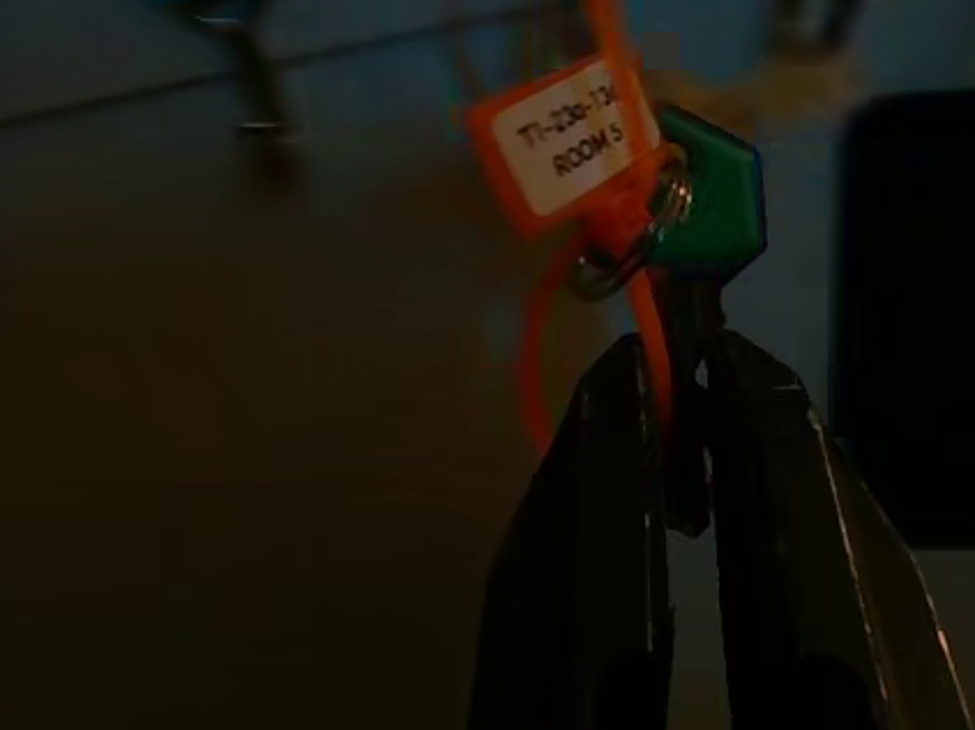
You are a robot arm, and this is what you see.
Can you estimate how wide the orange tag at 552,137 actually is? Somewhere near 1.3 cm.
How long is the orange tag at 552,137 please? I'd put the orange tag at 552,137 at 1.9 cm.
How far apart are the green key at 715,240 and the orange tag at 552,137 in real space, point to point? Roughly 2.2 cm in a straight line.
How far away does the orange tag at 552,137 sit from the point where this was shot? The depth is 9.5 cm.
